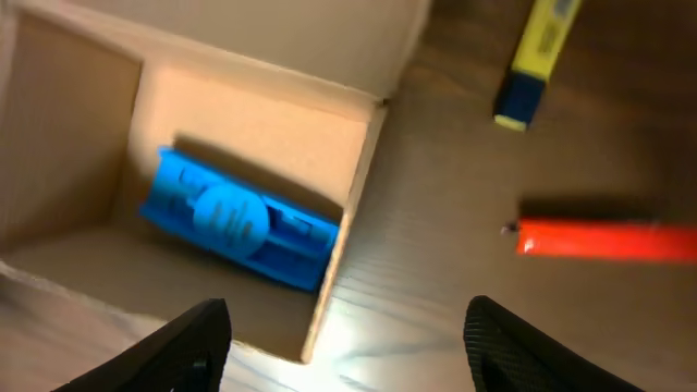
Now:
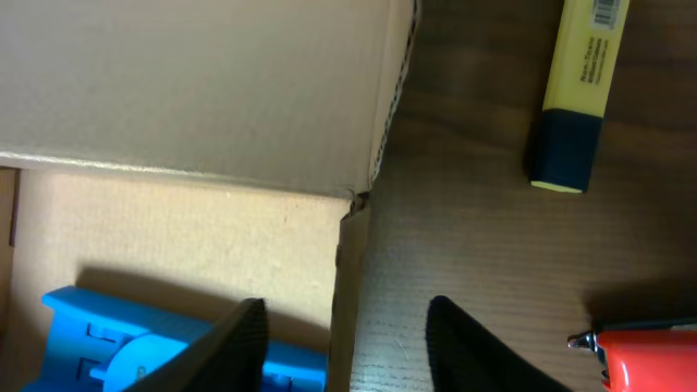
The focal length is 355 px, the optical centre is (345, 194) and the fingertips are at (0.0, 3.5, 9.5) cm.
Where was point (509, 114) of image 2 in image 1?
[489, 72]
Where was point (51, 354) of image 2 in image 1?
[155, 188]
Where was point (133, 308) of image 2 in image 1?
[215, 167]
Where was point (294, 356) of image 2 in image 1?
[316, 215]
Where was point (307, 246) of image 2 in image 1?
[335, 149]
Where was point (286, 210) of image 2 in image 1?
[325, 121]
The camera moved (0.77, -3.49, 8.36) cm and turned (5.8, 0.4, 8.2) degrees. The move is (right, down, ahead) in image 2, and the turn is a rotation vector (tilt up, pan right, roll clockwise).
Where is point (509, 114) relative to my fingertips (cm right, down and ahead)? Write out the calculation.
In image 1: (489, 72)
Lens distortion: small
Corrected for the turn = (489, 72) rotated by (-5.8, -0.4, -8.2) degrees = (466, 93)
Shift in x = 466 - 509 = -43 px
Pixels from centre = 466 - 345 = 121 px
Depth = (focal length * move right - pixels from centre * move ahead) / shift = (355 * 0.77 - 121 * 8.36) / (-43) = (273.35 - 1011.56) / (-43) = -738.21 / (-43) = 17.2 cm
Right of the camera = (x - centre x) * depth / focal length = (509 - 345) * 17.2 / 355 = 7.9 cm
Down from the camera = (y - centre y) * depth / focal length = (114 - 194) * 17.2 / 355 = -3.9 cm
From the fingertips = (right, down, depth) - fingertips = (7.9, -3.9, 17.2) - (0.0, 3.5, 9.5) = (7.9, -7.4, 7.7) cm
Between the fingers? no
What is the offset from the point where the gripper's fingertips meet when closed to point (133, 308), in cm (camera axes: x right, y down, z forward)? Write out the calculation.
In image 1: (215, 167)
Lens distortion: small
Corrected for the turn = (215, 167) rotated by (-5.8, -0.4, -8.2) degrees = (212, 222)
Shift in y = 222 - 308 = -86 px
Pixels from centre = 222 - 194 = 28 px
Depth = (focal length * move down - pixels from centre * move ahead) / shift = (355 * (-3.49) - 28 * 8.36) / (-86) = (-1238.95 - 234.08) / (-86) = -1473.03 / (-86) = 17.1 cm
Right of the camera = (x - centre x) * depth / focal length = (133 - 345) * 17.1 / 355 = -10.2 cm
Down from the camera = (y - centre y) * depth / focal length = (308 - 194) * 17.1 / 355 = 5.5 cm
From the fingertips = (right, down, depth) - fingertips = (-10.2, 5.5, 17.1) - (0.0, 3.5, 9.5) = (-10.2, 2.0, 7.6) cm
Between the fingers? no
